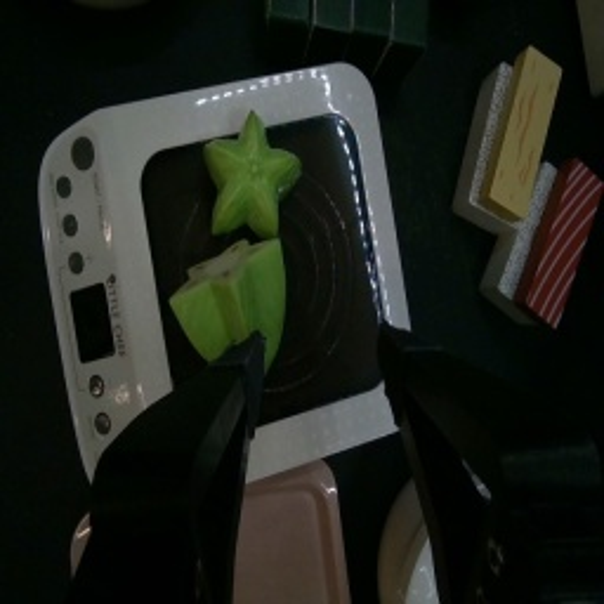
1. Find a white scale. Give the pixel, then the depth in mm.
107,263, 186 mm
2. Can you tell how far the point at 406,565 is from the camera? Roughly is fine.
197 mm
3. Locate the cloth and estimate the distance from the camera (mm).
Not in view
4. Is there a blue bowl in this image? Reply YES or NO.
NO
